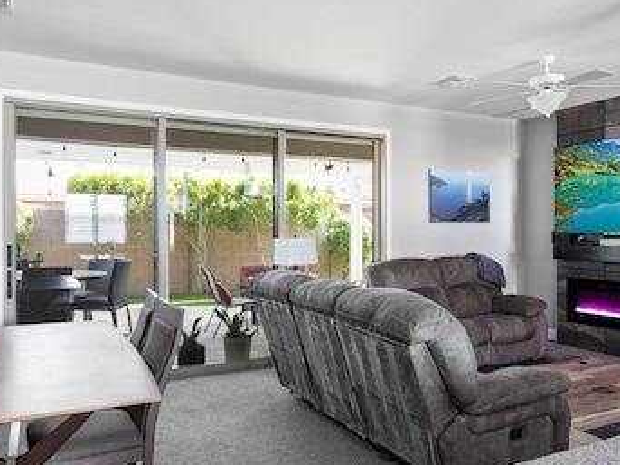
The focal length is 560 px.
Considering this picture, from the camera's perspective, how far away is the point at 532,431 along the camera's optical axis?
2752 millimetres

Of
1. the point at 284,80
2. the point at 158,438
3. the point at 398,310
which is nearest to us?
the point at 398,310

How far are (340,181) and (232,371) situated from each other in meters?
2.30

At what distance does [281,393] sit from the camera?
14.6ft

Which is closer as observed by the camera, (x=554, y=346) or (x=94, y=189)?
(x=94, y=189)

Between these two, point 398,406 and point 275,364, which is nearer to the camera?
point 398,406

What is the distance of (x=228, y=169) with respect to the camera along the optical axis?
5479 mm

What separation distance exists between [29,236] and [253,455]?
2.69 metres

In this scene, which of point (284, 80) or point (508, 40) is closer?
point (508, 40)

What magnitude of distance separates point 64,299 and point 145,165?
1343 mm

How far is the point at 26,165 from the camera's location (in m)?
4.63

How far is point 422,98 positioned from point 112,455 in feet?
15.3

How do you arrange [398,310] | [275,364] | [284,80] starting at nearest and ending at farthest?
[398,310] → [275,364] → [284,80]

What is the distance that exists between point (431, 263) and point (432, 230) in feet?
2.40

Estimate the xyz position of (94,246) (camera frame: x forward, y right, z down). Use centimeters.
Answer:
(489, -185, 13)

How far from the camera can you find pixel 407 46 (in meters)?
4.22

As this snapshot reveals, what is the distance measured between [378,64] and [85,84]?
2.40m

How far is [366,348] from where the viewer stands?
2.82 meters

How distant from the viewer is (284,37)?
4.05 m

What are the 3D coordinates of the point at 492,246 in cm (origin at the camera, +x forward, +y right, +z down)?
(683, 223, 18)

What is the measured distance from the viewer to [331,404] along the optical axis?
3.58 m

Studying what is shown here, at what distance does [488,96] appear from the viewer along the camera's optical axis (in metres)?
5.77

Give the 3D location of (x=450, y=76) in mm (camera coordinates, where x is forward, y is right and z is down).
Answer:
(5019, 1255, -1374)
